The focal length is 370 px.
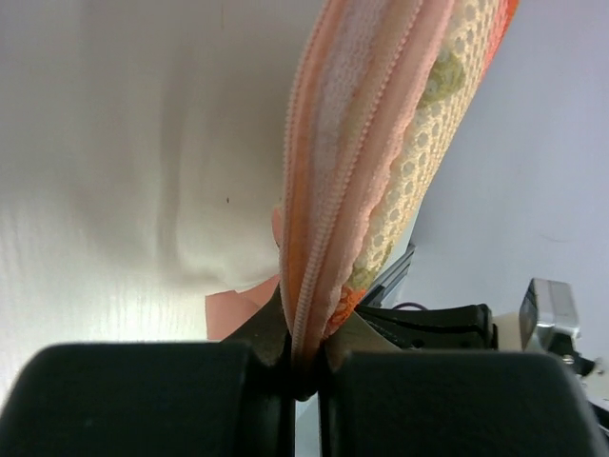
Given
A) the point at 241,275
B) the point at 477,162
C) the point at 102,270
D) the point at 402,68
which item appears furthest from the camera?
the point at 477,162

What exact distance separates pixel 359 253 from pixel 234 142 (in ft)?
0.481

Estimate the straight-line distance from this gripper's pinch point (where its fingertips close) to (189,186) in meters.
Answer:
0.081

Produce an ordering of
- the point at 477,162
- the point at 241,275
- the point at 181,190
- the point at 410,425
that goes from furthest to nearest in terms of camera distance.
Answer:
the point at 477,162
the point at 241,275
the point at 181,190
the point at 410,425

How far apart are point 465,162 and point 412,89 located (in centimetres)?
73.0

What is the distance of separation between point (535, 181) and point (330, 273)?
0.733m

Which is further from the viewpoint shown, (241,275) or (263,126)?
(241,275)

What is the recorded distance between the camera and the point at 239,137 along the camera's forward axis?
207mm

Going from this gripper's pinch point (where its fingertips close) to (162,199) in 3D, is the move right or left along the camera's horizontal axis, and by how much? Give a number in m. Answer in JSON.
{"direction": "left", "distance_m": 0.068}

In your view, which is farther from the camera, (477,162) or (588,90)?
(477,162)

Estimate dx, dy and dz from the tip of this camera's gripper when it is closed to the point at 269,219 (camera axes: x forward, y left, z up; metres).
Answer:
(0.117, 0.025, 0.025)

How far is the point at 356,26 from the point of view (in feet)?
0.228

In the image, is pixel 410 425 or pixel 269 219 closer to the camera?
pixel 410 425

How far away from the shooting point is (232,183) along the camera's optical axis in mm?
217

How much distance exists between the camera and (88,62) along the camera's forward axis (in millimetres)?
128

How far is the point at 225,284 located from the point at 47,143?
14.3 cm

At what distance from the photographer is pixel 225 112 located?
191 millimetres

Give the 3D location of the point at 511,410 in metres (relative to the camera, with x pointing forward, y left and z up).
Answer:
(0.030, -0.017, -0.015)

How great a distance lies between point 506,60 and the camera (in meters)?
0.649

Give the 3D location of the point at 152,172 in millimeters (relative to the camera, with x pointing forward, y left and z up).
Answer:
(167, 70, 25)

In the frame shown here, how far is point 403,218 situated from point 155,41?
0.126 m

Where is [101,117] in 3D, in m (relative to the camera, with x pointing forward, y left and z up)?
(0.138, 0.077, 0.042)

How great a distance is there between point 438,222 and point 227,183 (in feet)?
2.165

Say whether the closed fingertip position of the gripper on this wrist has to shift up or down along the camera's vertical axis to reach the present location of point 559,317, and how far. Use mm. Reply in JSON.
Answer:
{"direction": "down", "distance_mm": 37}

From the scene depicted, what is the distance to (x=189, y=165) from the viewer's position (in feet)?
0.604

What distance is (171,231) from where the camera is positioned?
0.622 ft

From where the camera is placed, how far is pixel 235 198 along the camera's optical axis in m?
0.224
